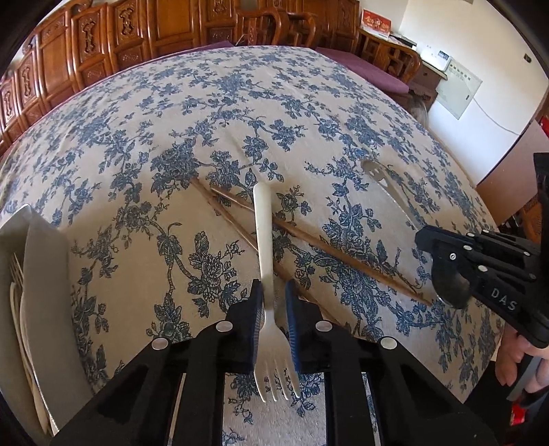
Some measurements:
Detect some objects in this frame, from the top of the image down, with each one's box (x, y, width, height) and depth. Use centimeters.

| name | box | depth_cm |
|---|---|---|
| purple seat cushion | [316, 47, 93, 47] | 69.2 |
| wooden chopstick | [190, 178, 149, 146] | 13.9 |

